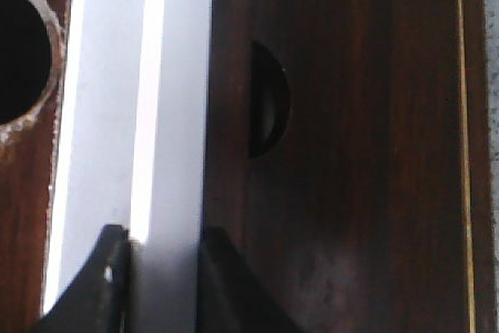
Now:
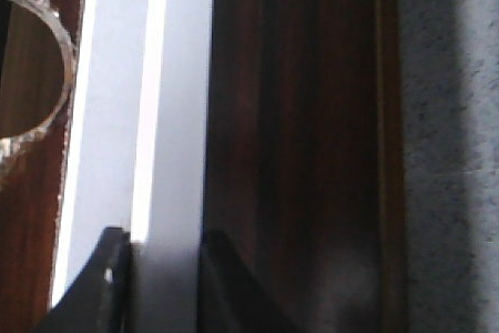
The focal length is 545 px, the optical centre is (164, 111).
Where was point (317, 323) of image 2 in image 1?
[397, 321]
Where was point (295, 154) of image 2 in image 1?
[370, 112]
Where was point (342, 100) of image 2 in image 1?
[423, 43]
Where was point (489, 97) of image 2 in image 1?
out of view
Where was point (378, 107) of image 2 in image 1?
[464, 51]
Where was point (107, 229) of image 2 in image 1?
moved
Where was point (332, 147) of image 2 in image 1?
[412, 102]
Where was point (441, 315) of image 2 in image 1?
out of view
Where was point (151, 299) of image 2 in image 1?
moved
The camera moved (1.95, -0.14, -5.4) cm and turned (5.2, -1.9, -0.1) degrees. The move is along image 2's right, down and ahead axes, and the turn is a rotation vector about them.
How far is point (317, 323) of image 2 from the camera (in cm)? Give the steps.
Match in image 1: (397, 321)
Lens distortion: small
Without the rotation = (397, 321) rotated by (-5.2, 1.9, 0.1) degrees = (428, 384)
Parallax in x = 428 - 317 = 111 px
Pixels from centre = 428 - 164 = 264 px
Depth = (focal length * move right - pixels from centre * move ahead) / parallax = (545 * 1.95 - 264 * (-5.4)) / 111 = (1062.75 - (-1425.6)) / 111 = 2488.35 / 111 = 22.4 cm
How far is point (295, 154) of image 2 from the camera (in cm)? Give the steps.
Match in image 1: (370, 112)
Lens distortion: small
Without the rotation = (370, 112) rotated by (-5.2, 1.9, 0.1) degrees = (392, 162)
Parallax in x = 392 - 295 = 97 px
Pixels from centre = 392 - 164 = 228 px
Depth = (focal length * move right - pixels from centre * move ahead) / parallax = (545 * 1.95 - 228 * (-5.4)) / 97 = (1062.75 - (-1231.2)) / 97 = 2293.95 / 97 = 23.6 cm
